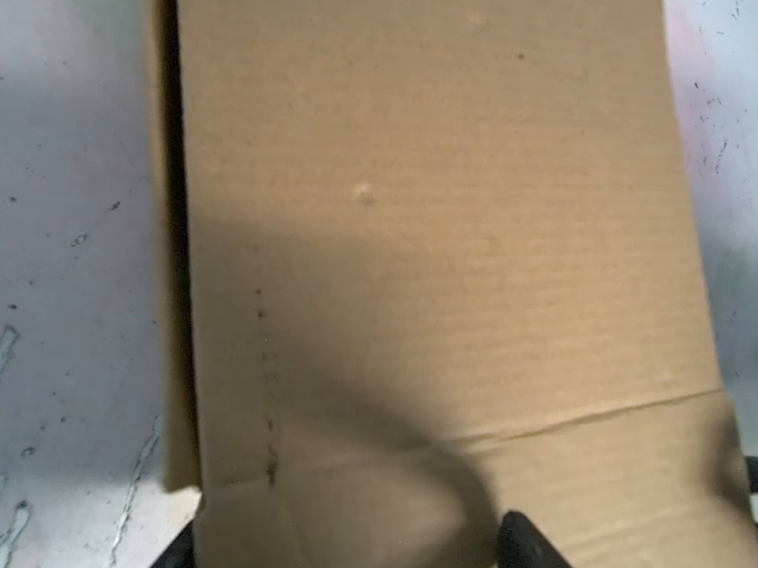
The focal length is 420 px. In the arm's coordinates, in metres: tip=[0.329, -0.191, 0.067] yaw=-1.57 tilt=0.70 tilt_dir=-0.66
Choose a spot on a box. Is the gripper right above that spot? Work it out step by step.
Box: pixel (420, 169)
Spot straight below the gripper: (350, 535)
Offset right in the picture: about 0.012 m
Offset up in the picture: about 0.075 m
Picture right, in the arm's axes = (cos(yaw), sin(yaw)) = (cos(-1.57), sin(-1.57)) = (0.001, -1.000)
Picture up, in the arm's axes = (-sin(yaw), cos(yaw)) = (1.000, 0.001)
Move = offset right * picture right + offset up * picture up = 0.012 * (0.001, -1.000) + 0.075 * (1.000, 0.001) = (0.075, -0.012) m
New position = tip + move = (0.329, -0.191) + (0.075, -0.012) = (0.404, -0.203) m
Length of the move = sqrt(0.075^2 + (-0.012)^2) = 0.076 m
Lined up (within 0.02 m)? 0.076 >= 0.02, so no
